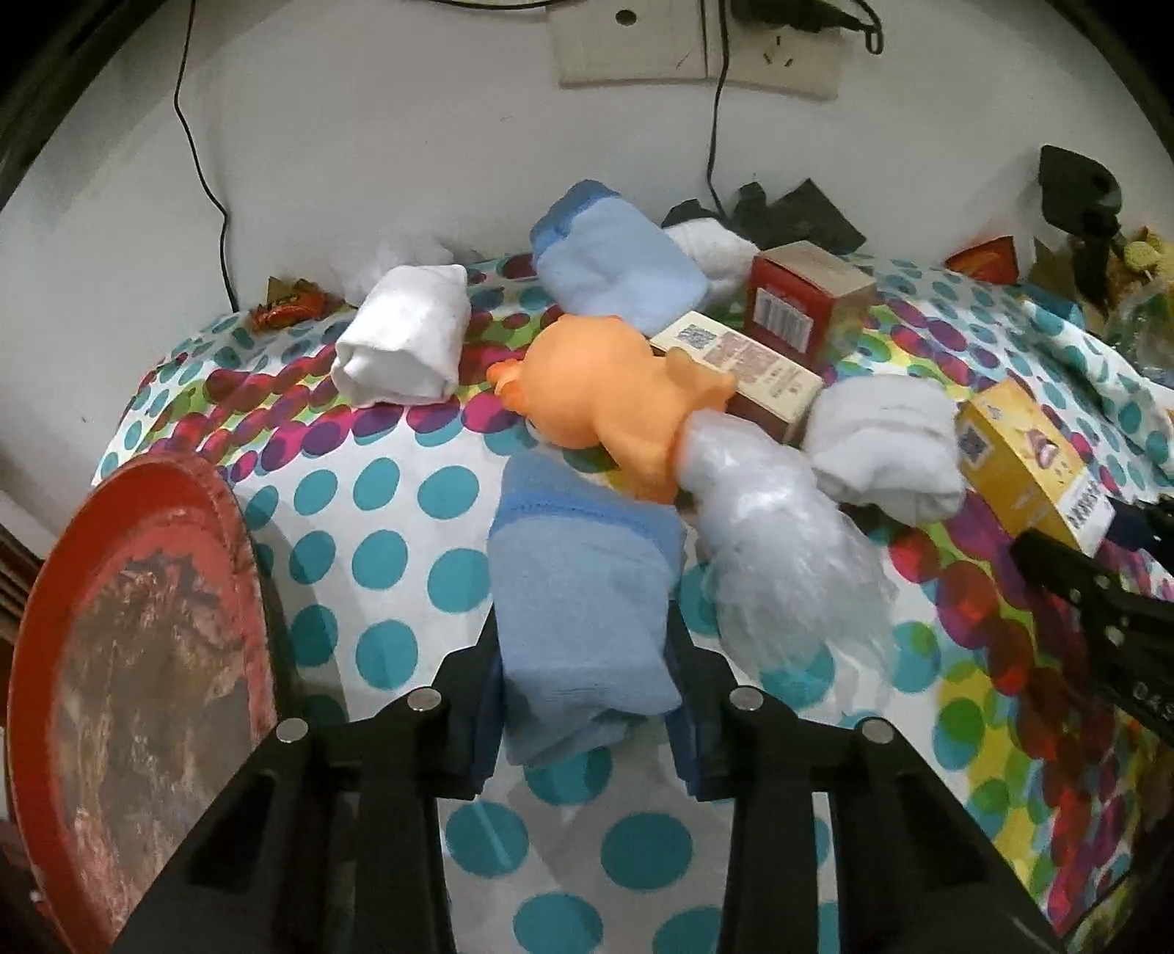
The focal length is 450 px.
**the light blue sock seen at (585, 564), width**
My estimate is 0.04 m.

